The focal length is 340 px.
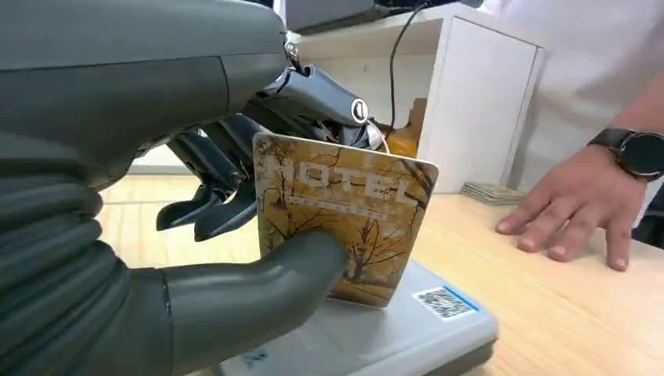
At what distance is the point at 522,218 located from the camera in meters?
0.335

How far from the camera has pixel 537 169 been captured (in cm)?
55.4

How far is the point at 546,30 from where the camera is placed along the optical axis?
48.7 centimetres
